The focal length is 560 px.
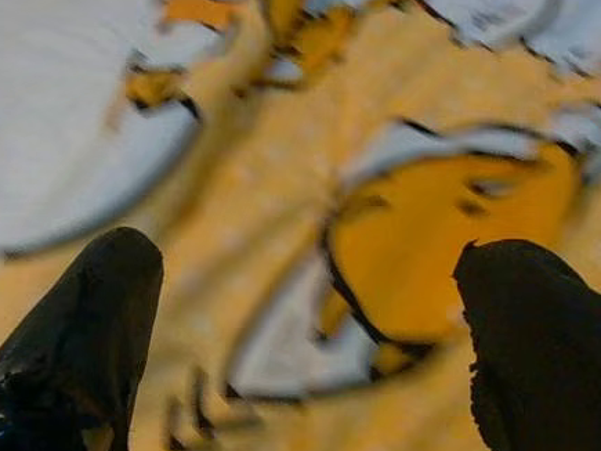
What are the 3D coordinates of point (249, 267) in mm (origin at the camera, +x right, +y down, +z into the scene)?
(-24, 20, 261)

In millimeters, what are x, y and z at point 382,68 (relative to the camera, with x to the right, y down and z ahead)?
(53, -102, 363)

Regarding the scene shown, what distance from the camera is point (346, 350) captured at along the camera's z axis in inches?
9.28

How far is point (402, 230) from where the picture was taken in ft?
0.89

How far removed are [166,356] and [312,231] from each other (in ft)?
0.30

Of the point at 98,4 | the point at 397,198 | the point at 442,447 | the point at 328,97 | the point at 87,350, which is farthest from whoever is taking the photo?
the point at 98,4

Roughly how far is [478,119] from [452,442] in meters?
0.19

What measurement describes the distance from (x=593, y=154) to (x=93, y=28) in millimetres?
365

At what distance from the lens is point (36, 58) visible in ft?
1.32

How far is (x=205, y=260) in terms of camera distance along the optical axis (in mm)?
257

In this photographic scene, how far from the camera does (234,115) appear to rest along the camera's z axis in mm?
303

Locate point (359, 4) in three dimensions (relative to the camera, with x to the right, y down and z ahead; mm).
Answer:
(44, -165, 413)

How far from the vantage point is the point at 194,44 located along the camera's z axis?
1.333 feet

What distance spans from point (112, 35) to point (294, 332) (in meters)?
0.30

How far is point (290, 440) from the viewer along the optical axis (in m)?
0.22

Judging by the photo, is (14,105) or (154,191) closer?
(154,191)

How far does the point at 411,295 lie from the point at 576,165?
12.8 cm

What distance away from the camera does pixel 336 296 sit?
9.84 inches

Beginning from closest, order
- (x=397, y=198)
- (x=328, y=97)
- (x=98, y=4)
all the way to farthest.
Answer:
(x=397, y=198), (x=328, y=97), (x=98, y=4)

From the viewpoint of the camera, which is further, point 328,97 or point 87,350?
point 328,97

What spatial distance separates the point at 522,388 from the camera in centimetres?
8.0

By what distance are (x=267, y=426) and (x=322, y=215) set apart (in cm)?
10.6

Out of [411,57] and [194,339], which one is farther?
[411,57]
